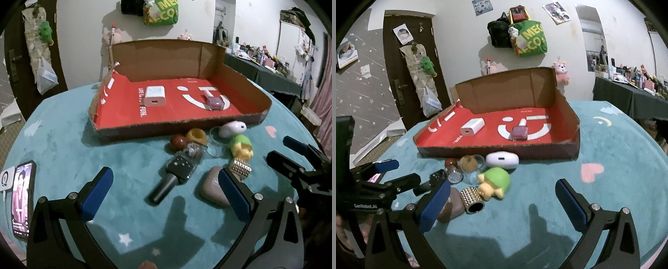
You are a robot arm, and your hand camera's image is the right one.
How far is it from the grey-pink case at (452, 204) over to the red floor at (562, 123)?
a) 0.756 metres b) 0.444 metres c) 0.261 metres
c
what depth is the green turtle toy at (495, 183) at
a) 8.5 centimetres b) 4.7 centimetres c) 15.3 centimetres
c
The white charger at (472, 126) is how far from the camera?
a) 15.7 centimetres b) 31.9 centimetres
b
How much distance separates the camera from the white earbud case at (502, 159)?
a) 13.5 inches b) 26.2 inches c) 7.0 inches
c
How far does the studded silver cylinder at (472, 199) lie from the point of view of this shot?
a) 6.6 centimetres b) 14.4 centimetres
b
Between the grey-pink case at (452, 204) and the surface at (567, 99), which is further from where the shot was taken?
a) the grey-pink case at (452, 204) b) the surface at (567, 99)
b
